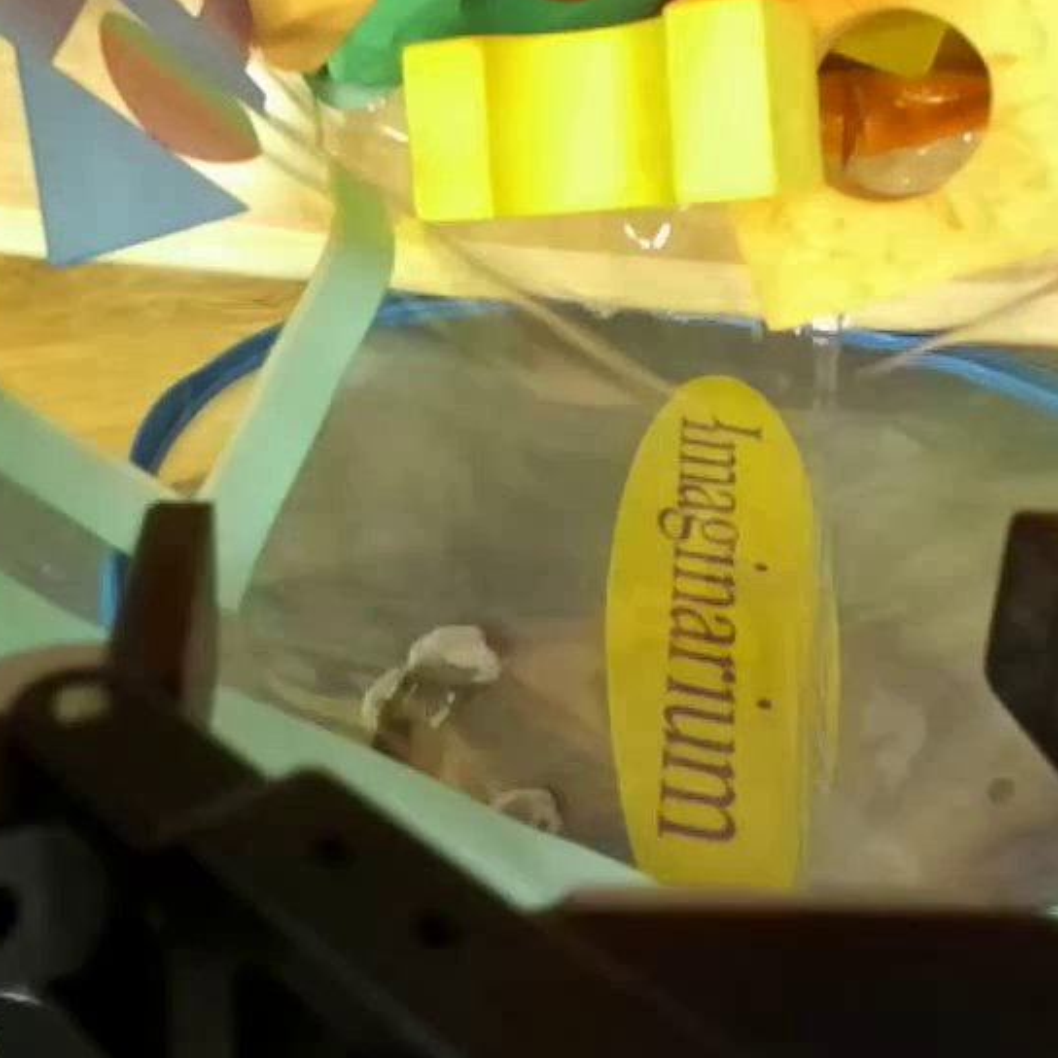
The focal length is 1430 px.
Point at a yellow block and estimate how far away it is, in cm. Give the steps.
Pixel: (590, 121)
Opposite edges: (409, 127), (816, 91)
Apparent size = √((816 - 409)² + (127 - 91)²) = 409 px
Real size ≈ 8.1 cm
Distance from the camera = focal length × real size / apparent size = 1430 × 8.1 / 409 = 28.3 cm
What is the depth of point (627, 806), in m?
0.28
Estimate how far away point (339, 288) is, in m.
0.26
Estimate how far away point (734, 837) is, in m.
0.28
